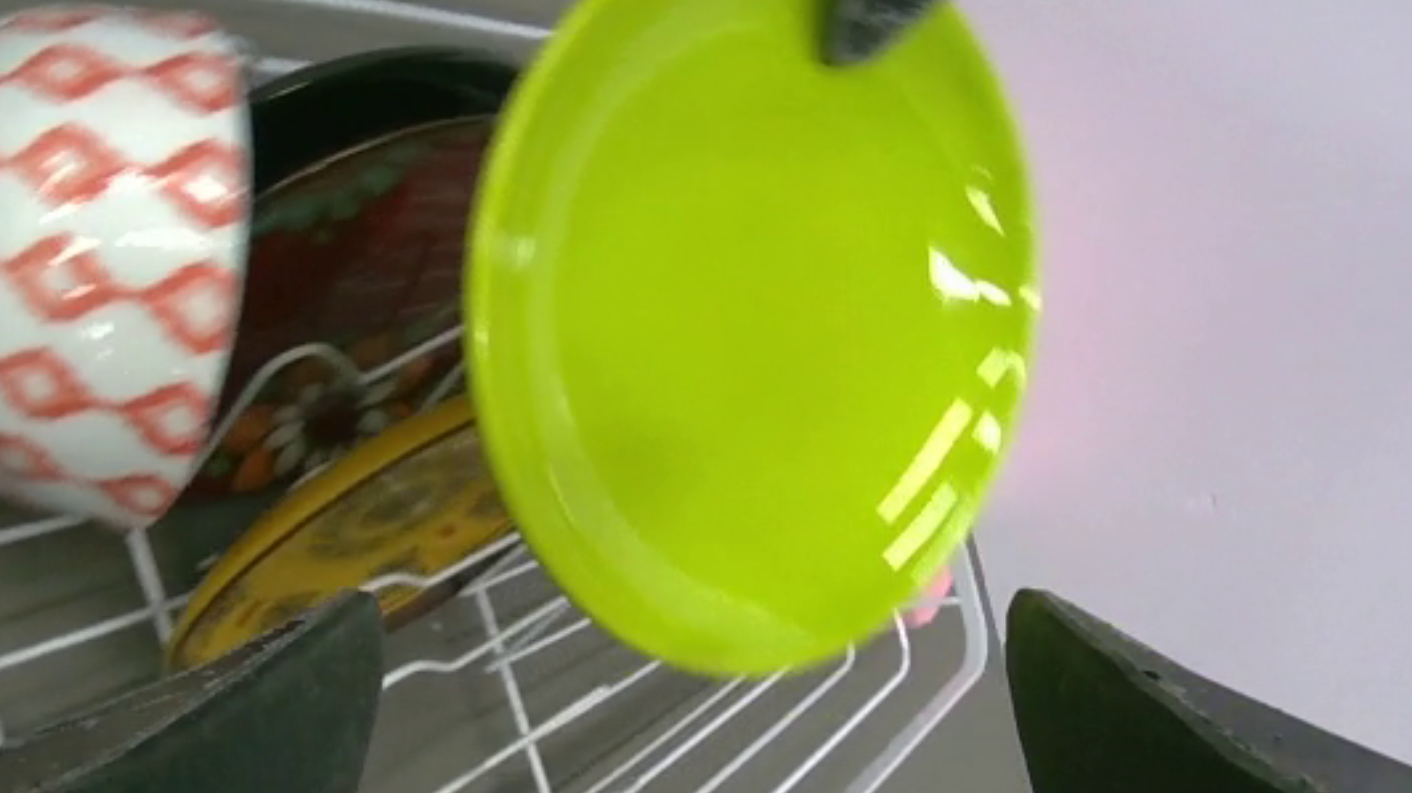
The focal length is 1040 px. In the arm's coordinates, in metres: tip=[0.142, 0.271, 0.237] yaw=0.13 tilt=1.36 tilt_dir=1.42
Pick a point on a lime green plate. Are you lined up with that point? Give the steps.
Lime green plate: at (752, 301)
Where the gripper would land, going straight down: (33, 713)
Offset right in the picture ≈ 0.046 m
Offset up in the picture ≈ 0.078 m
Picture right, in the arm's axes = (cos(yaw), sin(yaw)) = (cos(0.13), sin(0.13)) = (0.992, 0.130)
Picture up, in the arm's axes = (-sin(yaw), cos(yaw)) = (-0.130, 0.992)
Move = offset right × picture right + offset up × picture up = 0.046 × (0.992, 0.130) + 0.078 × (-0.130, 0.992) = (0.035, 0.083) m
Target = tip + move = (0.142, 0.271) + (0.035, 0.083) = (0.177, 0.354) m
Distance to move = √(0.035² + 0.083²) = 0.090 m
Lined up (within 0.02 m)? 0.090 ≥ 0.02, so no
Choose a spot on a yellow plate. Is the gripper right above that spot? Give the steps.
Yellow plate: at (410, 499)
Where the gripper would land, going straight down: (33, 713)
Offset right in the picture ≈ 0.065 m
Offset up in the picture ≈ 0.064 m
Picture right, in the arm's axes = (cos(yaw), sin(yaw)) = (cos(0.13), sin(0.13)) = (0.992, 0.130)
Picture up, in the arm's axes = (-sin(yaw), cos(yaw)) = (-0.130, 0.992)
Move = offset right × picture right + offset up × picture up = 0.065 × (0.992, 0.130) + 0.064 × (-0.130, 0.992) = (0.056, 0.072) m
Target = tip + move = (0.142, 0.271) + (0.056, 0.072) = (0.198, 0.343) m
Distance to move = √(0.056² + 0.072²) = 0.091 m
Lined up (within 0.02 m)? 0.091 ≥ 0.02, so no
